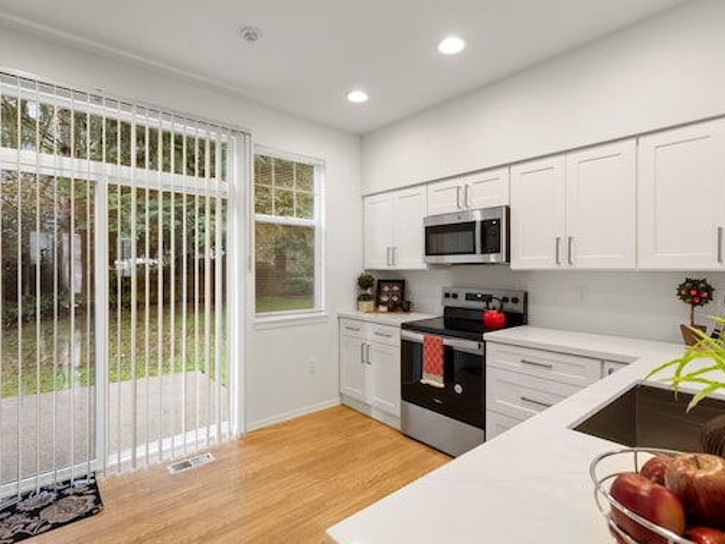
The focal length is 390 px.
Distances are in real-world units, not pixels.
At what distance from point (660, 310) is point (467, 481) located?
2207mm

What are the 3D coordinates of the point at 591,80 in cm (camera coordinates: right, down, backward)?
(141, -118, -231)

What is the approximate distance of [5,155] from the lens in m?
2.19

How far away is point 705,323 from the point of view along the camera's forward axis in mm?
2149

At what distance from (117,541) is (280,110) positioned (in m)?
3.16

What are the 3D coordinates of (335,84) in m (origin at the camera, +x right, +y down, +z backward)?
(-0.20, -1.43, -2.91)

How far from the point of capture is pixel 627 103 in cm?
216

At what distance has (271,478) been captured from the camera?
253cm

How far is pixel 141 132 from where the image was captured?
2642 mm

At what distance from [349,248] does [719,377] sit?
294cm

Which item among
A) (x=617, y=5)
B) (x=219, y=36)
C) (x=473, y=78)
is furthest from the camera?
(x=473, y=78)

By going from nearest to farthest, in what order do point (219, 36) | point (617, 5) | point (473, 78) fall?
1. point (617, 5)
2. point (219, 36)
3. point (473, 78)

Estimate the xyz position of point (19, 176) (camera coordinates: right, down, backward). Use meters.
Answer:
(-1.92, -0.54, -2.21)

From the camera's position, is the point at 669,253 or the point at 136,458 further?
the point at 136,458

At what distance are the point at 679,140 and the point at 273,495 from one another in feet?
9.94

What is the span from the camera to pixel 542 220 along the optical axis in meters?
2.57

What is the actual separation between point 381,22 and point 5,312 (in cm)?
266

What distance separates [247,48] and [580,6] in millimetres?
1950

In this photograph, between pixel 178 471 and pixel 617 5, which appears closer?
pixel 617 5

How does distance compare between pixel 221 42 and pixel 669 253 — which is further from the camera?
pixel 221 42

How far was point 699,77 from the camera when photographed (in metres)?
1.92

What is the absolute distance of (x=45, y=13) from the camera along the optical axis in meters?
2.13

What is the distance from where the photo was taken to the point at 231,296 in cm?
311
